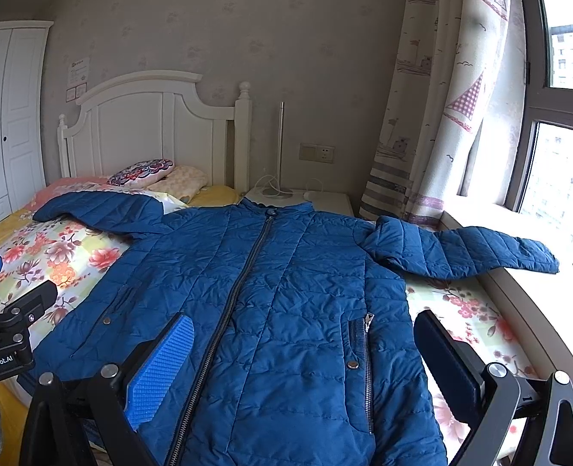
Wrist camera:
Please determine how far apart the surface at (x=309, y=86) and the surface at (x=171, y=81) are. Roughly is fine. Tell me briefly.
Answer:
It comes to 0.76 m.
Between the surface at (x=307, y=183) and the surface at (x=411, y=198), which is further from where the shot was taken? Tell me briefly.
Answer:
It would be the surface at (x=307, y=183).
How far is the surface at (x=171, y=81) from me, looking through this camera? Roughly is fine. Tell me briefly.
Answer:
It's 1.20 m away.
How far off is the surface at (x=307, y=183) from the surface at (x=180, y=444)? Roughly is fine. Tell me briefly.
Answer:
1.34 m or so.
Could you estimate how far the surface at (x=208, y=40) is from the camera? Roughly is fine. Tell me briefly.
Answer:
Close to 1.13 m.
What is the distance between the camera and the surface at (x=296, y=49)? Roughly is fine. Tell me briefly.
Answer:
Its depth is about 1.11 m.
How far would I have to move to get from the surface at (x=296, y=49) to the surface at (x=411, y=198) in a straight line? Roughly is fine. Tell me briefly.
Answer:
That's roughly 0.98 m.
